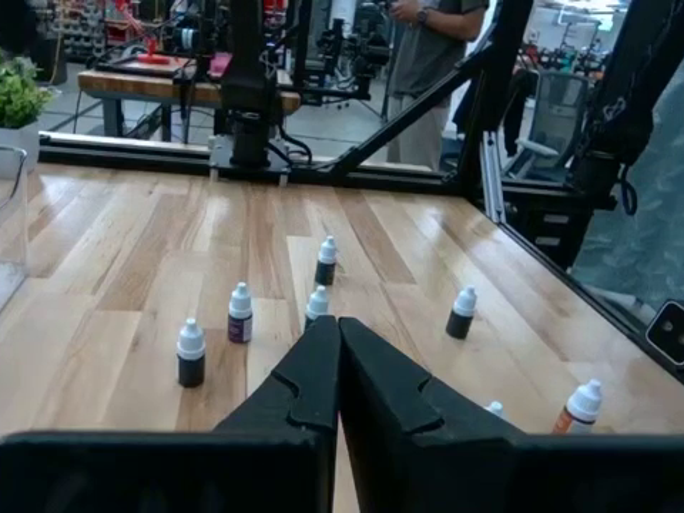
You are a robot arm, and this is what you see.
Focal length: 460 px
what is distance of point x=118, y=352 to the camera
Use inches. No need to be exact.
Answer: 13 in
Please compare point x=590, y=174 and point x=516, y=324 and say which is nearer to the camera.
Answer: point x=516, y=324
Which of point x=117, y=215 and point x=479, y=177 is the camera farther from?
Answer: point x=479, y=177
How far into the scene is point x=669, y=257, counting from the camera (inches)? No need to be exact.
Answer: 74 in
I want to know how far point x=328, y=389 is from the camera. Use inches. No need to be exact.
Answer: 3 in
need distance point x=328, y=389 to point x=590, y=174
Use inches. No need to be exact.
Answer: 35 in
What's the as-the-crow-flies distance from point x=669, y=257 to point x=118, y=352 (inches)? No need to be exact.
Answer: 83 in
